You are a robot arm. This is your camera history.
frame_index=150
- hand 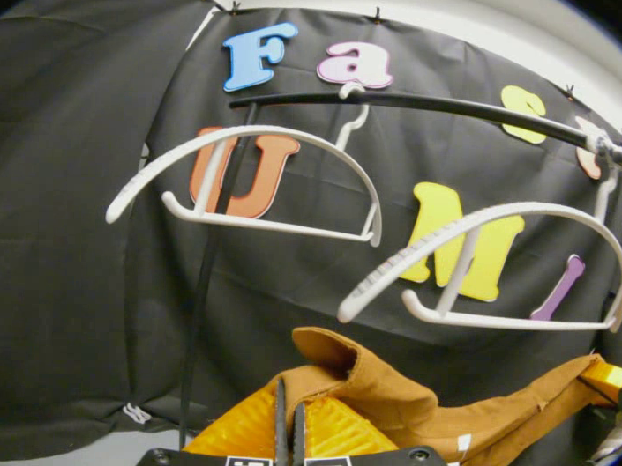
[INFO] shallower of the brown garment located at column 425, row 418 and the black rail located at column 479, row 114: brown garment
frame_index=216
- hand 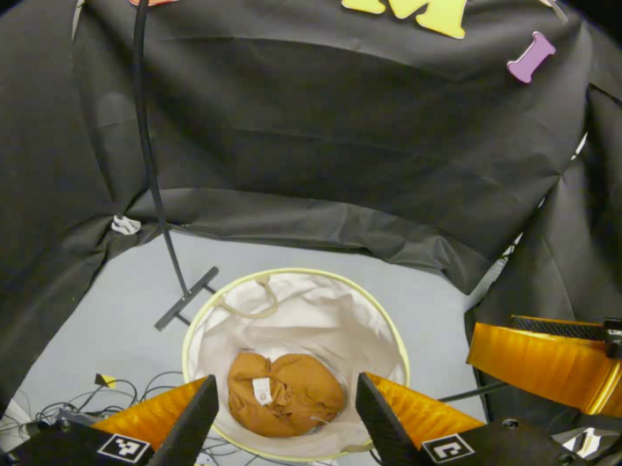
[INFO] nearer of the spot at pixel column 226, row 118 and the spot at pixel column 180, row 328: spot at pixel column 226, row 118
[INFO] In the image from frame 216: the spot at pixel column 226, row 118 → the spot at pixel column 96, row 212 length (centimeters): 60.5
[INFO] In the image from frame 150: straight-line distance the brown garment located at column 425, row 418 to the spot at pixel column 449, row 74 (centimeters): 90.5
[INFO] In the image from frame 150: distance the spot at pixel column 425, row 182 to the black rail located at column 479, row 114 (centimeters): 48.5
